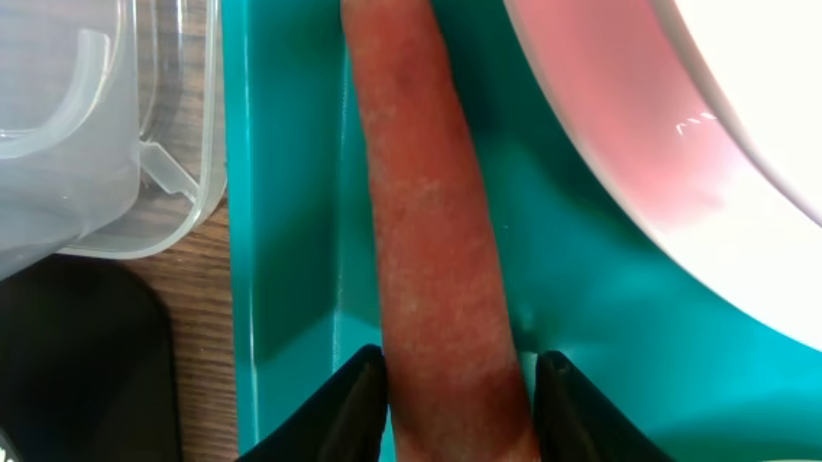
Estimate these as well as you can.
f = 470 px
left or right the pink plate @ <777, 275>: right
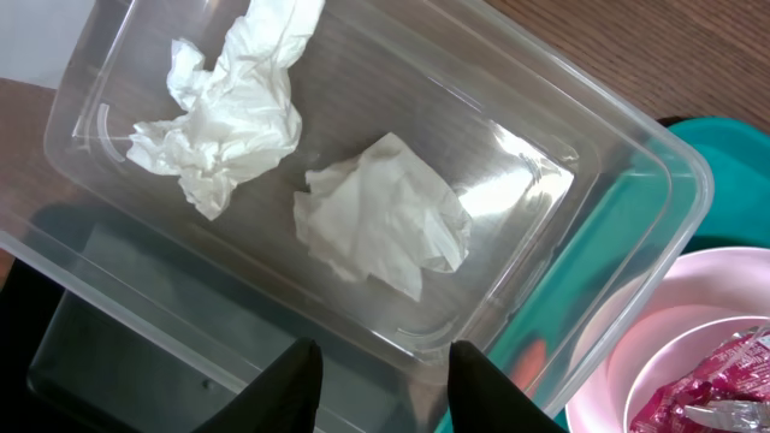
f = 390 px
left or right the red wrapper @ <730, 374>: right
